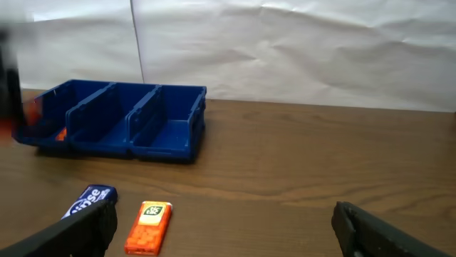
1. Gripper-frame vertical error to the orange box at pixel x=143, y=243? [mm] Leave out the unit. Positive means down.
149
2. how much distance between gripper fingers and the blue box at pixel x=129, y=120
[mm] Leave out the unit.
290
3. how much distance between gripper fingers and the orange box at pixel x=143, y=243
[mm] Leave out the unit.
194
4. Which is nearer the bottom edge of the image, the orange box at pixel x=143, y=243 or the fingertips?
the orange box at pixel x=143, y=243
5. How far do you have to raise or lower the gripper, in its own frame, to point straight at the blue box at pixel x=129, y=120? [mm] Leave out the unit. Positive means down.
77
